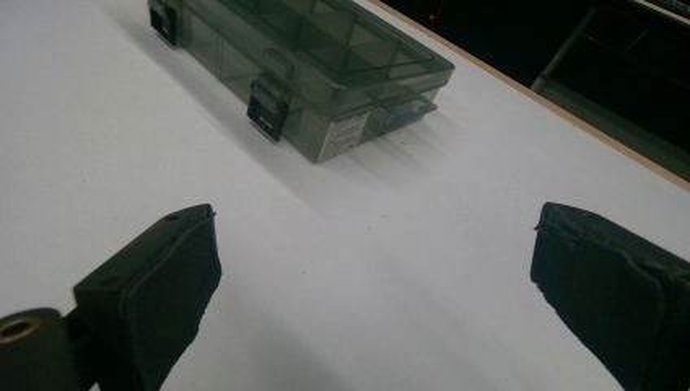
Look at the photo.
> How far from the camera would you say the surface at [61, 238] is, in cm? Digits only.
13.2
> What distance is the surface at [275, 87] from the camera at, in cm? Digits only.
18.9
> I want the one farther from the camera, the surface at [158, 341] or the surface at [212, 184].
surface at [212, 184]
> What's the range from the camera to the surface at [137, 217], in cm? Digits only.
14.8
